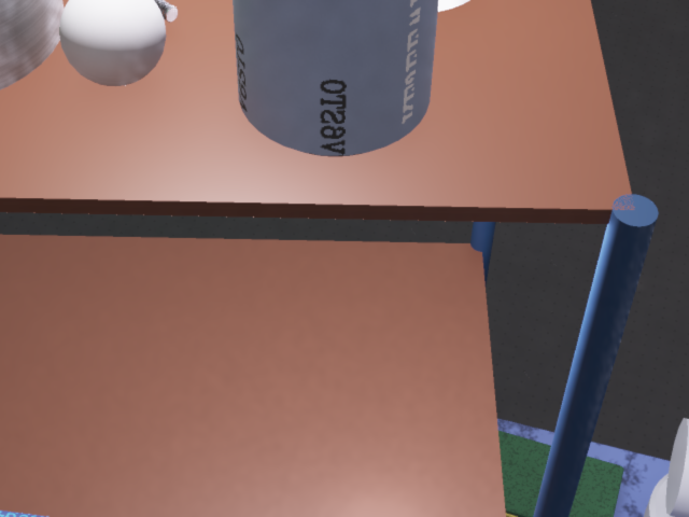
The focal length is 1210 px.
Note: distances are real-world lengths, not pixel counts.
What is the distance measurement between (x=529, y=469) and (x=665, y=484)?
11.1 cm

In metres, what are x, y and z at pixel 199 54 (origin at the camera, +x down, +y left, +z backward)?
(-0.072, 0.051, -0.429)

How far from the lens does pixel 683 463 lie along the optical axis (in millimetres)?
906

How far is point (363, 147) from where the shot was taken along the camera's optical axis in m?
0.385

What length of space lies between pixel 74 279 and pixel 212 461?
0.538ft

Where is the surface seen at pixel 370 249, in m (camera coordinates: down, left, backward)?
(-0.006, -0.017, -0.782)

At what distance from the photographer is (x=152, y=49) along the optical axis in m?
0.400

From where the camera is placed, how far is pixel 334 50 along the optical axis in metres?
0.355

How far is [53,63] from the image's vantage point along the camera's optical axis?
42.4 cm

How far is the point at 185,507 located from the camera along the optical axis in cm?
65.2

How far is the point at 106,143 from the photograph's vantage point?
1.301ft

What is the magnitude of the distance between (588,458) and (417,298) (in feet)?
1.094

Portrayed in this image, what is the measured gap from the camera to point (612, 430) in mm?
1873

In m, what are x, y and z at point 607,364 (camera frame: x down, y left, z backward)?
(0.037, -0.093, -0.428)

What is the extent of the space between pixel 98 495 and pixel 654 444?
135.5cm

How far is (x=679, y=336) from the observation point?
2.001 meters
